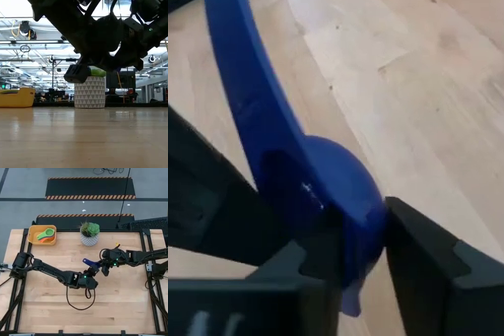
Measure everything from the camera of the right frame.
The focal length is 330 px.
Question: Need the left-right offset of the handle near x=234, y=62 wrt the fingertips.
Answer: 1.4in left

Question: camera image wise should i go up or down to be aiming at the handle near x=234, y=62
Answer: up

